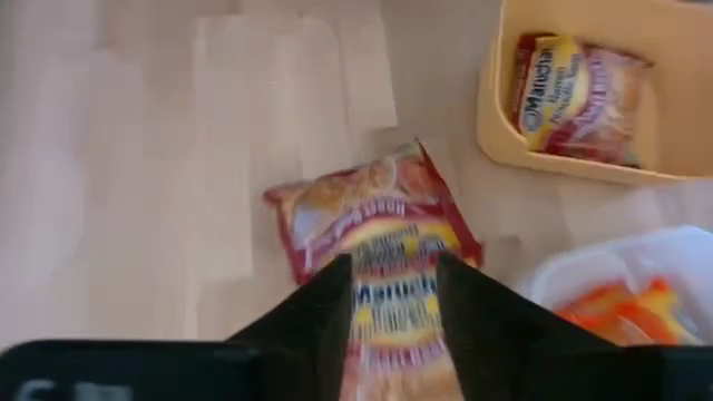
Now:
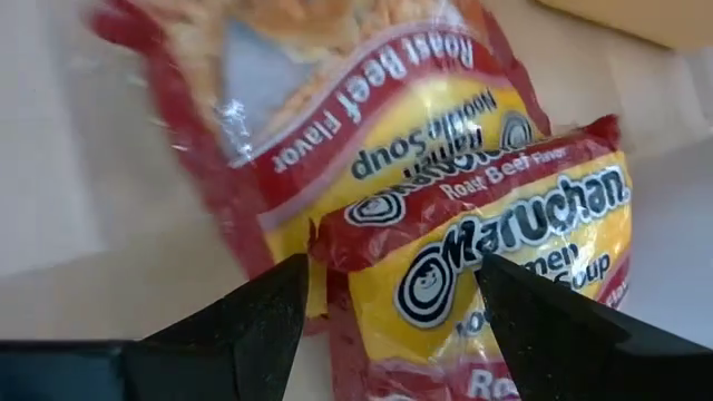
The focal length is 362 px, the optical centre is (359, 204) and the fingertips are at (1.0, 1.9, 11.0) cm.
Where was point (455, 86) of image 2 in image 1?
[390, 224]
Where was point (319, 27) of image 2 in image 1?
[330, 202]
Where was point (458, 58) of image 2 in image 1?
[394, 212]
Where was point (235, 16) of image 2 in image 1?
[303, 198]
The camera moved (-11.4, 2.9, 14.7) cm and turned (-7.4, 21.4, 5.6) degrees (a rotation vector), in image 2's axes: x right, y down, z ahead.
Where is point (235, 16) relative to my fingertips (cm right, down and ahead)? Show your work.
Same point in image 1: (303, 198)
Lens distortion: small
Corrected for the turn = (303, 198) rotated by (7.4, -21.4, -5.6) degrees = (144, 160)
Parallax in y = 160 - 16 = 144 px
Pixels from centre = 160 - 204 = -44 px
Depth = (focal length × move down - pixels from centre × move ahead) / parallax = (362 × 2.9 - (-44) × 14.7) / 144 = (1049.8 - (-646.8)) / 144 = 1696.6 / 144 = 11.8 cm
Right of the camera = (x - centre x) × depth / focal length = (235 - 359) × 11.8 / 362 = -4.0 cm
Down from the camera = (y - centre y) × depth / focal length = (16 - 204) × 11.8 / 362 = -6.1 cm
Offset = (right, down, depth) - fingertips = (-4.0, -6.1, 11.8) - (1.0, 1.9, 11.0) = (-5.0, -8.0, 0.8) cm
Between the fingers? no
